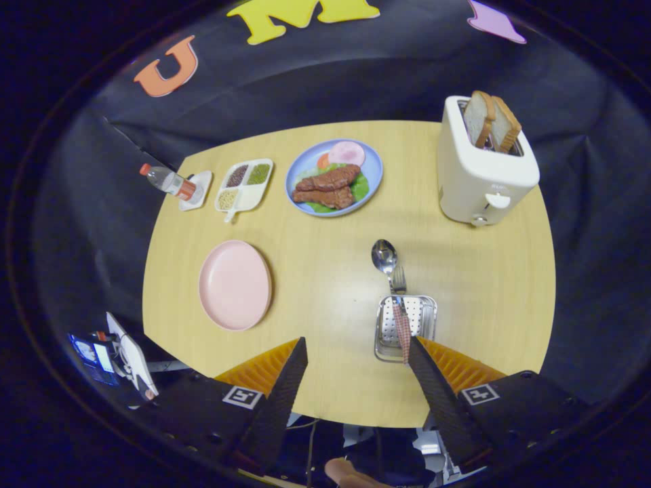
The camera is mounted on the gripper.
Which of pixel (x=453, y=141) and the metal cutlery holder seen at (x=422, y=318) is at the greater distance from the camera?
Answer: metal cutlery holder seen at (x=422, y=318)
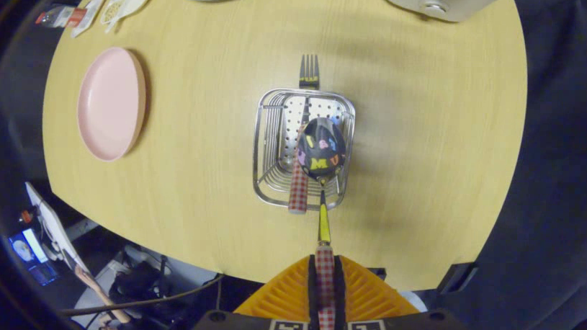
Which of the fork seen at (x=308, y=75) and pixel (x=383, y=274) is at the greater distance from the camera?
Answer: pixel (x=383, y=274)
